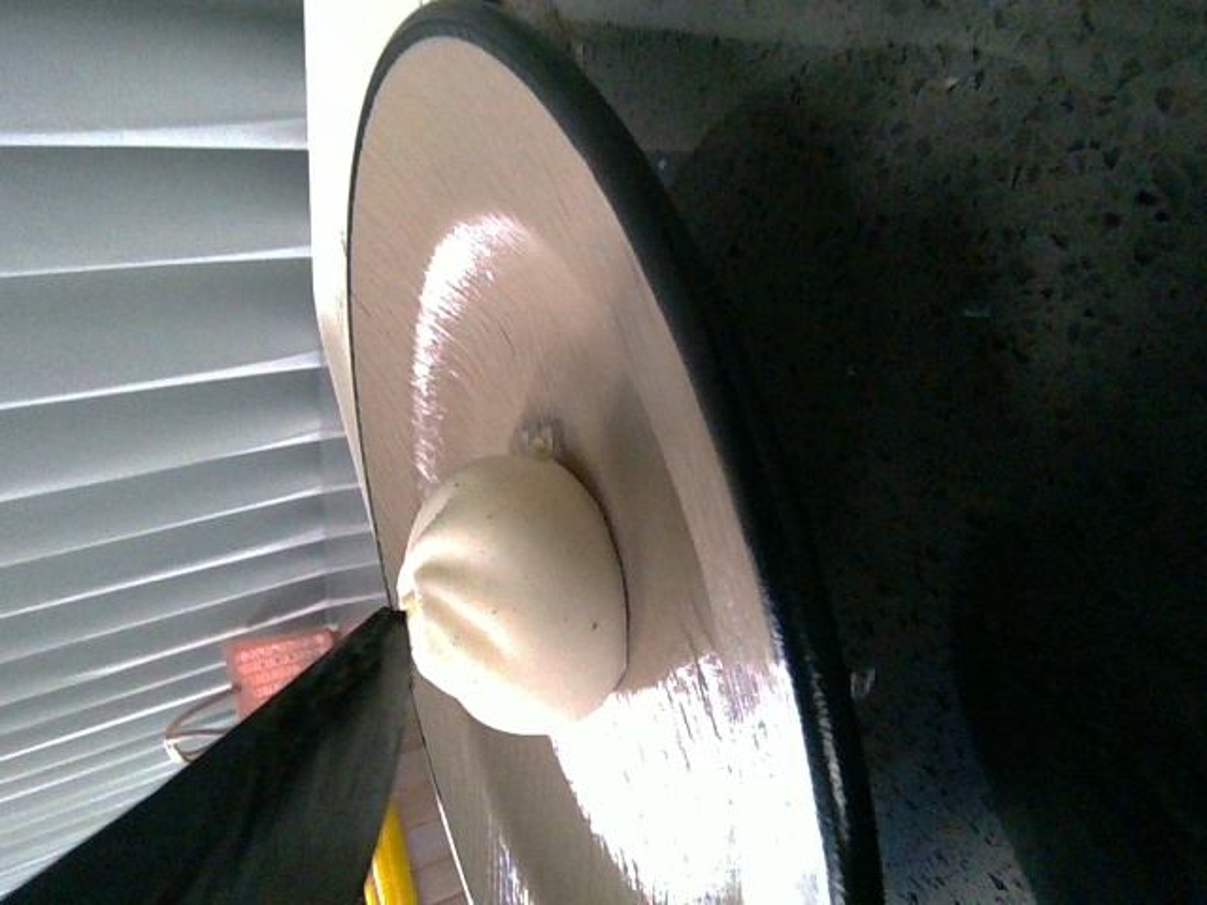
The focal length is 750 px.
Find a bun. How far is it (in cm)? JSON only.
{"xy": [519, 594], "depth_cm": 12.9}
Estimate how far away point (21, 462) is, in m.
0.739
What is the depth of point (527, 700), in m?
0.135
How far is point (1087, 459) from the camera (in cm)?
8.2
